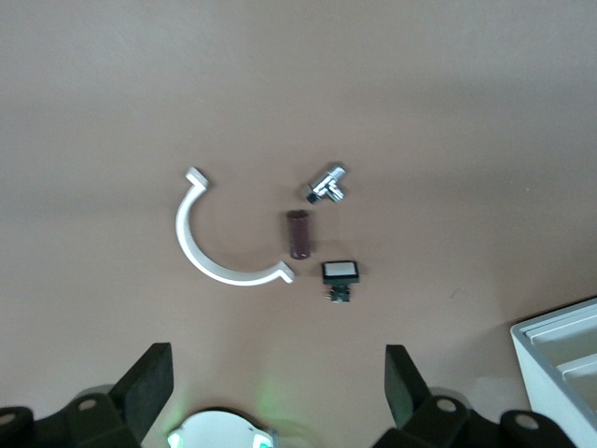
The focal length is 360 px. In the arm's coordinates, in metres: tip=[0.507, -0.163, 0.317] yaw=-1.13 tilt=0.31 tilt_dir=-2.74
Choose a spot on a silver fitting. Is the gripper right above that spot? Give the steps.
Silver fitting: at (324, 187)
Where the gripper would land: (295, 177)
Gap right in the image ≈ 0.036 m
Gap up in the image ≈ -0.008 m
Image right, in the arm's axes = (cos(yaw), sin(yaw)) = (cos(-1.13), sin(-1.13)) = (0.427, -0.904)
Image up, in the arm's axes = (-sin(yaw), cos(yaw)) = (0.904, 0.427)
Move = gap right * image right + gap up * image up = 0.036 * (0.427, -0.904) + (-0.008) * (0.904, 0.427) = (0.008, -0.036) m
Target = tip + move = (0.507, -0.163) + (0.008, -0.036) = (0.515, -0.199) m
Distance to move = sqrt(0.008^2 + (-0.036)^2) = 0.037 m
Lined up (within 0.02 m)? 0.037 >= 0.02, so no
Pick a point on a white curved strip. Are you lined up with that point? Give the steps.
White curved strip: at (218, 273)
Where the gripper would land: (295, 177)
Gap right in the image ≈ -0.111 m
Gap up in the image ≈ -0.134 m
Image right, in the arm's axes = (cos(yaw), sin(yaw)) = (cos(-1.13), sin(-1.13)) = (0.427, -0.904)
Image up, in the arm's axes = (-sin(yaw), cos(yaw)) = (0.904, 0.427)
Move = gap right * image right + gap up * image up = -0.111 * (0.427, -0.904) + (-0.134) * (0.904, 0.427) = (-0.169, 0.043) m
Target = tip + move = (0.507, -0.163) + (-0.169, 0.043) = (0.338, -0.120) m
Distance to move = sqrt((-0.169)^2 + 0.043^2) = 0.174 m
Lined up (within 0.02 m)? 0.174 >= 0.02, so no
